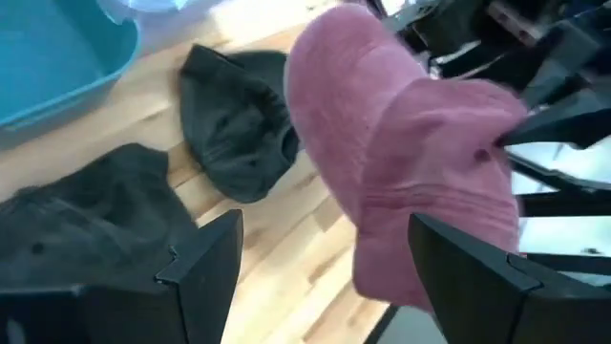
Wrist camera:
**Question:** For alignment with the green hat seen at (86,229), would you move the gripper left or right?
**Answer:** Left

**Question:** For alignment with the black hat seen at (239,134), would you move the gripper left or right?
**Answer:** Left

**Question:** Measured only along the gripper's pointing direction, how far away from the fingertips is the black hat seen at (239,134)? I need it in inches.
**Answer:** ~12.2 in

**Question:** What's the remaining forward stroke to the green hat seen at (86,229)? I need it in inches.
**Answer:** ~5.1 in

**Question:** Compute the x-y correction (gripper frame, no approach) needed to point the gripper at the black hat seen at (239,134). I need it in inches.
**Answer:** Left: 4.0 in, down: 1.4 in

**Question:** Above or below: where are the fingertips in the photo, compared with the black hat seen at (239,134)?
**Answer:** Below

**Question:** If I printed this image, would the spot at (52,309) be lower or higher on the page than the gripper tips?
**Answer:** Lower

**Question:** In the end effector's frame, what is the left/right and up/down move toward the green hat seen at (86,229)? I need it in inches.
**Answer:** Left: 7.7 in, down: 3.0 in

